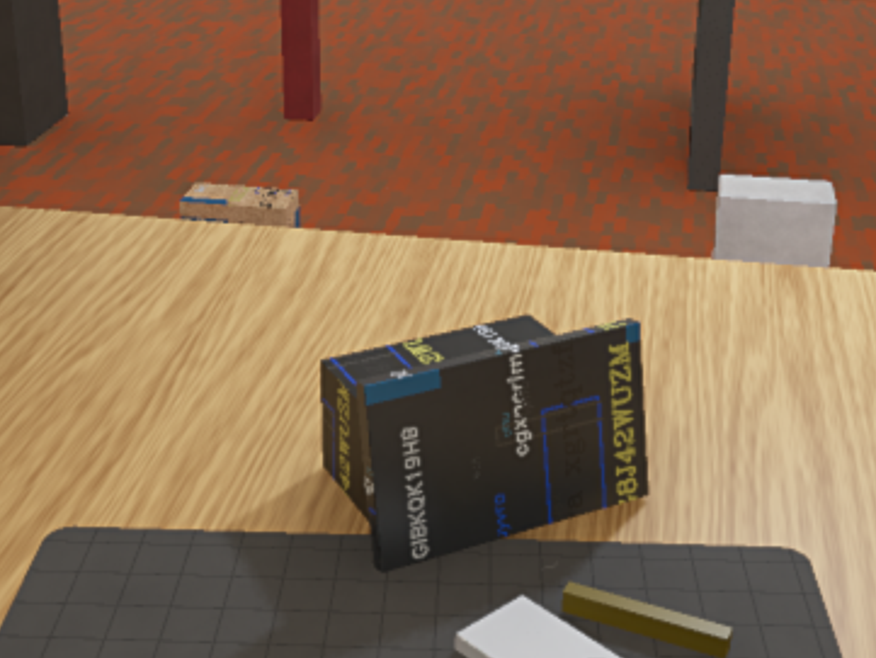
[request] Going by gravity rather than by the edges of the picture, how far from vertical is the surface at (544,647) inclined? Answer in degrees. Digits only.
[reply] 90
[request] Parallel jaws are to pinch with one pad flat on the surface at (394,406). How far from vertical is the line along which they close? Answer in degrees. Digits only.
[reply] 79
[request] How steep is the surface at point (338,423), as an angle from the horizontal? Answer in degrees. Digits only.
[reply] 90
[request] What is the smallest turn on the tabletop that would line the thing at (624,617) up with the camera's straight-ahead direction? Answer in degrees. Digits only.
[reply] 65
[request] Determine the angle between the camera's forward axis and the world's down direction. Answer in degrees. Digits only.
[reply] 64
